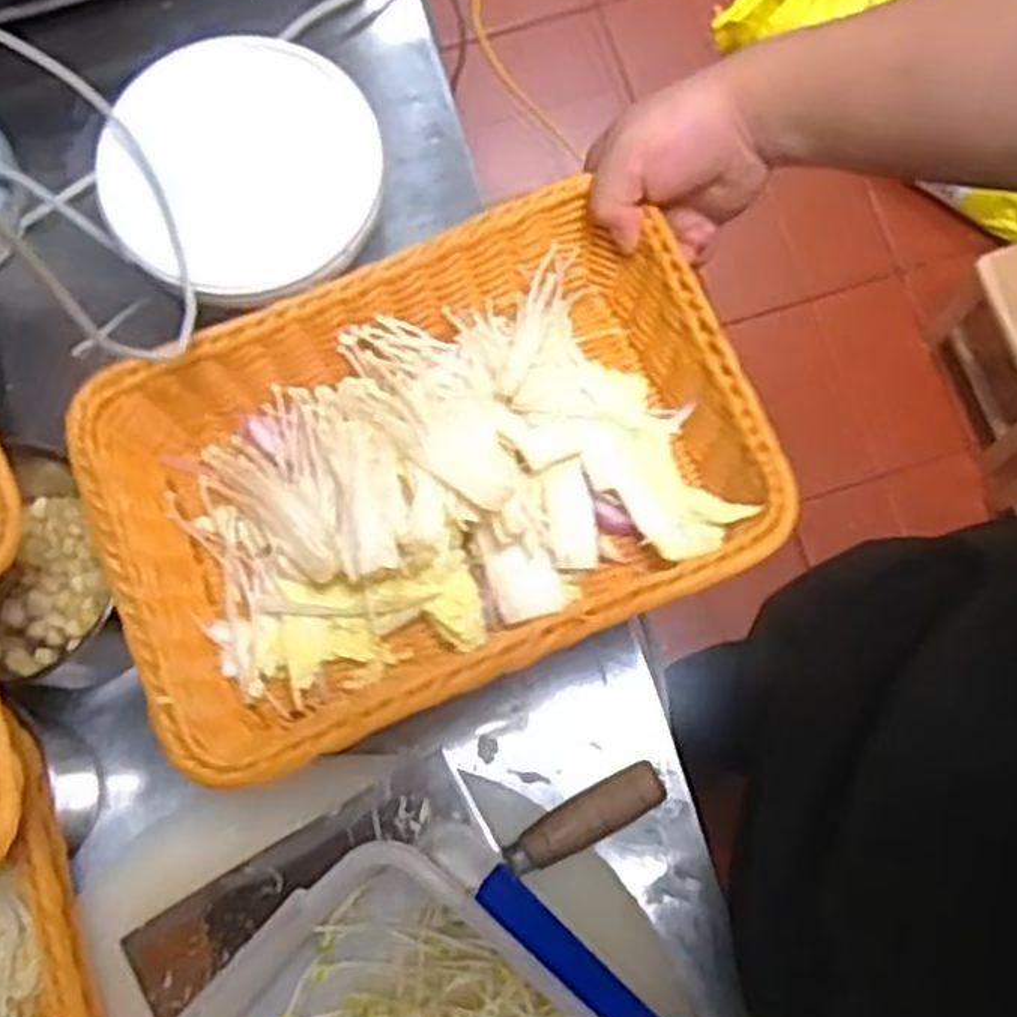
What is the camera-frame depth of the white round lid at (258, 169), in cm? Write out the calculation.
Opposite edges: (94, 169), (386, 169)
Actual size parallel to the image plane ≈ 17.7 cm
Size in pixels = 386 - 94 = 292 px
Focal length ≈ 1050 px
Depth = focal length × actual size / size in pixels = 1050 × 17.7 / 292 = 63.6 cm
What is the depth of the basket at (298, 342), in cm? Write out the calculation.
Opposite edges: (120, 619), (738, 355)
Actual size parallel to the image plane ≈ 37.2 cm
Size in pixels = √((738 - 120)² + (619 - 355)²) = 672 px
Depth = focal length × actual size / size in pixels = 1050 × 37.2 / 672 = 58.1 cm
